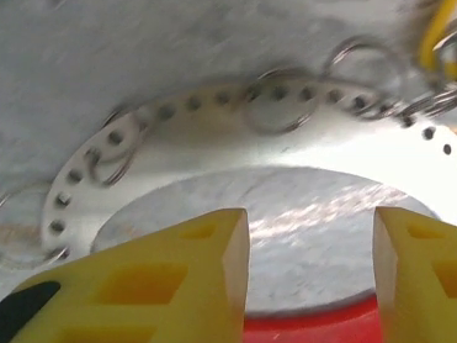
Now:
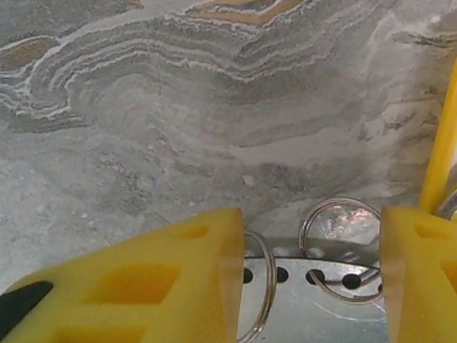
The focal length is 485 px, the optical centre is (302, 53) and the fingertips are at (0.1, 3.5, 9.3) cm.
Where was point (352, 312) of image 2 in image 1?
[358, 130]
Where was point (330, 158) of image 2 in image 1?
[375, 21]
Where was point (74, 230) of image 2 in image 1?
[159, 48]
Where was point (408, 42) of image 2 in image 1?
out of view
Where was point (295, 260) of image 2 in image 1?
[322, 83]
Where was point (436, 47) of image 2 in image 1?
out of view
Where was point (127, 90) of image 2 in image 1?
out of view
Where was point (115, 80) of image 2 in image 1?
out of view
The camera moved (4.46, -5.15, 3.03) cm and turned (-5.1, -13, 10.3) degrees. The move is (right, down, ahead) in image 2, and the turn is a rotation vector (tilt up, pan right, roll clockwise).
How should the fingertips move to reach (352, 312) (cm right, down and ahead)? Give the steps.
Same point in image 1: (358, 130)
Lens distortion: small
Corrected for the turn = (358, 130) rotated by (5.1, 13, -10.3) degrees = (483, 67)
Shift in y = 67 − 312 = -245 px
Pixels from centre = 67 − 53 = 14 px
Depth = (focal length × move down − pixels from centre × move ahead) / shift = (485 × (-5.15) − 14 × 3.03) / (-245) = (-2497.75 − 42.42) / (-245) = -2540.17 / (-245) = 10.4 cm
Right of the camera = (x − centre x) × depth / focal length = (352 − 302) × 10.4 / 485 = 1.1 cm
Down from the camera = (y − centre y) × depth / focal length = (312 − 53) × 10.4 / 485 = 5.6 cm
Offset = (right, down, depth) − fingertips = (1.1, 5.6, 10.4) − (0.1, 3.5, 9.3) = (1.0, 2.1, 1.1) cm
Would the fingertips close on that exact spot? no
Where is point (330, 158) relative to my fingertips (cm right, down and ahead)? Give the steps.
Same point in image 1: (375, 21)
Lens distortion: small
Corrected for the turn = (375, 21) rotated by (5.1, 13, -10.3) degrees = (483, -50)
Shift in y = -50 − 158 = -208 px
Pixels from centre = -50 − 53 = -103 px
Depth = (focal length × move down − pixels from centre × move ahead) / shift = (485 × (-5.15) − (-103) × 3.03) / (-208) = (-2497.75 − (-312.09)) / (-208) = -2185.66 / (-208) = 10.5 cm
Right of the camera = (x − centre x) × depth / focal length = (330 − 302) × 10.5 / 485 = 0.6 cm
Down from the camera = (y − centre y) × depth / focal length = (158 − 53) × 10.5 / 485 = 2.3 cm
Offset = (right, down, depth) − fingertips = (0.6, 2.3, 10.5) − (0.1, 3.5, 9.3) = (0.5, -1.2, 1.2) cm
Would the fingertips close on that exact spot? no
